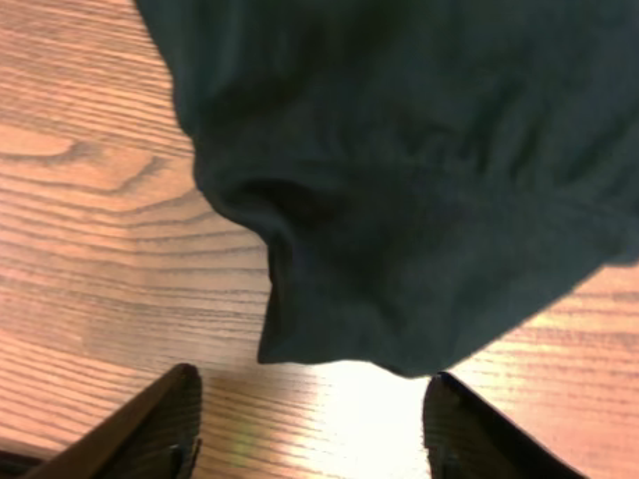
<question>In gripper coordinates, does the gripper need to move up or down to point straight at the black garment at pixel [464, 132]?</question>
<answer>up</answer>
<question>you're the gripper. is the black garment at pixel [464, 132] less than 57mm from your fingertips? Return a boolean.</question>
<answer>false</answer>
